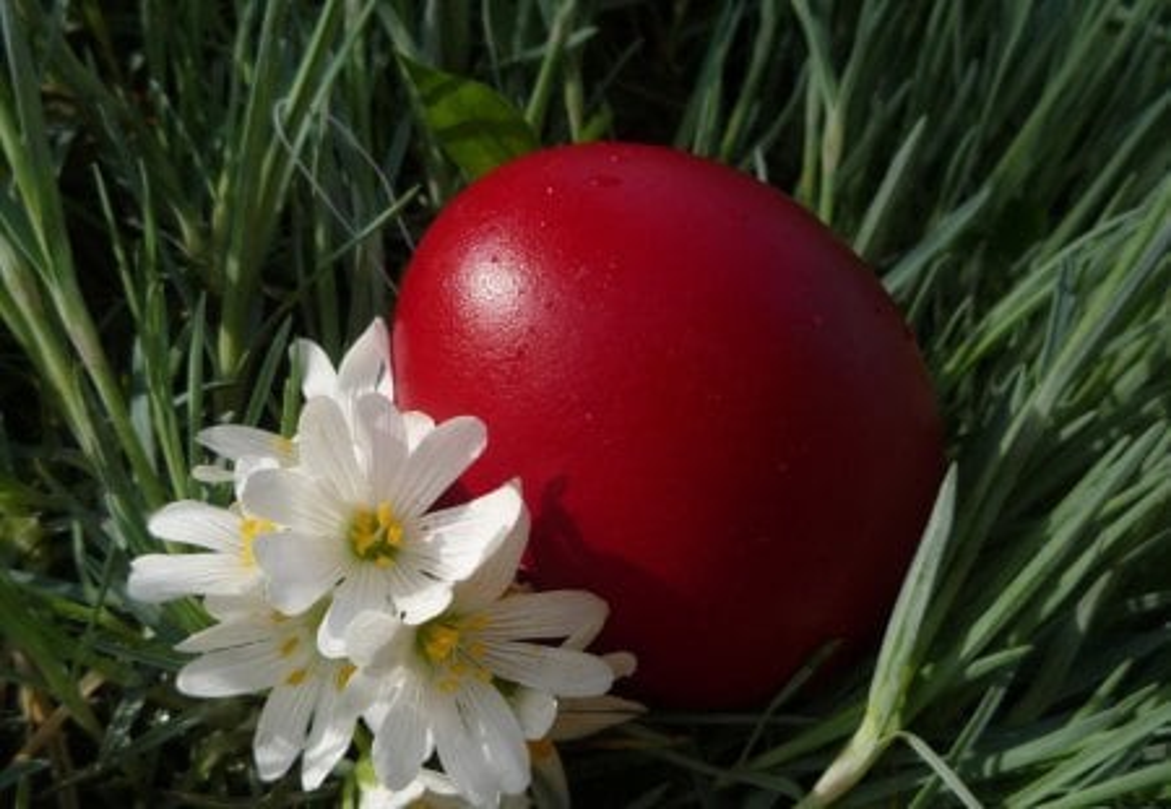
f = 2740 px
**Which has the larger distance to the camera, the dark green leaf or the white flower at 373,516?**
the dark green leaf

**Need the flower petal at 550,669's length. [centimetres]**
approximately 1.1 centimetres

**Could you tell me whether the red egg would fit into a gap 6 centimetres wide?**
yes

**Measure the width of the white flower at 373,516 from the image. [centimetres]**
approximately 2.2 centimetres

**Depth estimate for the flower petal at 550,669, please. [centimetres]**
approximately 23.2 centimetres

